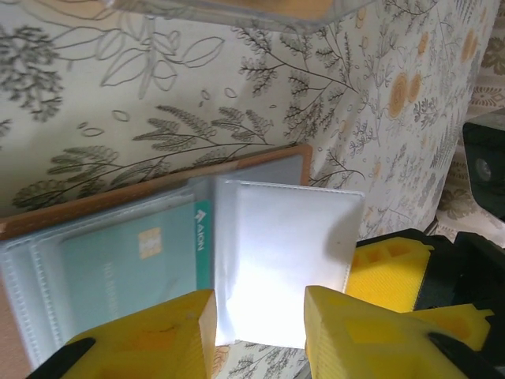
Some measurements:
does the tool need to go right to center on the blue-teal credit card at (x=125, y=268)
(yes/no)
no
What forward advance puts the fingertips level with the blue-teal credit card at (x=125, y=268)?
about 0.5 inches
